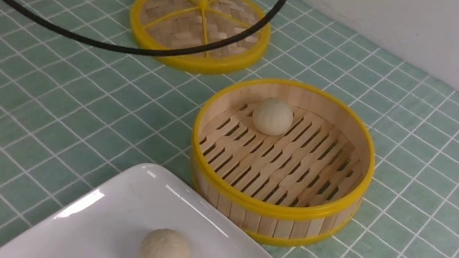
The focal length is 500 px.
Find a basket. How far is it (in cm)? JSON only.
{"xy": [285, 182], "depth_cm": 61.9}
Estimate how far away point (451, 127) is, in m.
0.771
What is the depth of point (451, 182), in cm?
69.5
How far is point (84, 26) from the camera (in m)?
0.810
